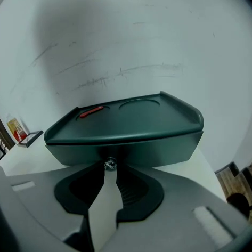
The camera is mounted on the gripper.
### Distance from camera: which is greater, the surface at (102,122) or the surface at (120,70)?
The surface at (120,70)

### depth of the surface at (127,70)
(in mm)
170 millimetres

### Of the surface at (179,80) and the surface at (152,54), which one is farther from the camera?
The surface at (179,80)

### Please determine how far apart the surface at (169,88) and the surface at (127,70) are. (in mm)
116 millimetres

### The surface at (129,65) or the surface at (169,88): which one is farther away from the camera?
The surface at (169,88)

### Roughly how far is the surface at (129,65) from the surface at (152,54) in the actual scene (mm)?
61 millimetres

